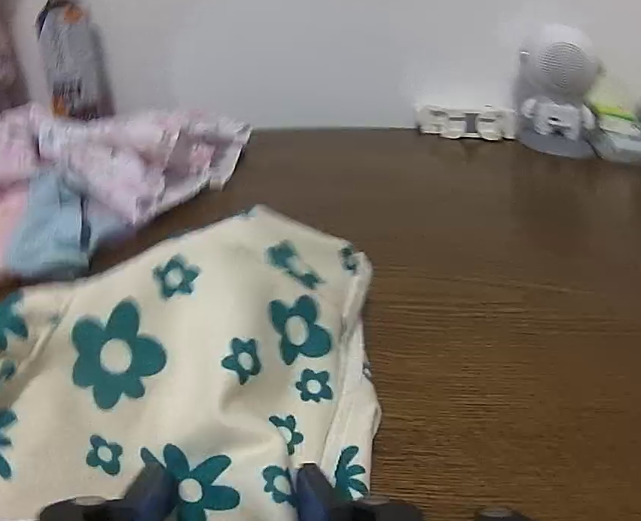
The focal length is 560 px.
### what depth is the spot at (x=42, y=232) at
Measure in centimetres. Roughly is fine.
32 centimetres.

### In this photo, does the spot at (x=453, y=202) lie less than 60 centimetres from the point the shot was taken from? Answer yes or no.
Yes.

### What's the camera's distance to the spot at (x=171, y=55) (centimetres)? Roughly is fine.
61 centimetres.

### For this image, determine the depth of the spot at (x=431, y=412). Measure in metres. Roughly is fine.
0.22 metres.

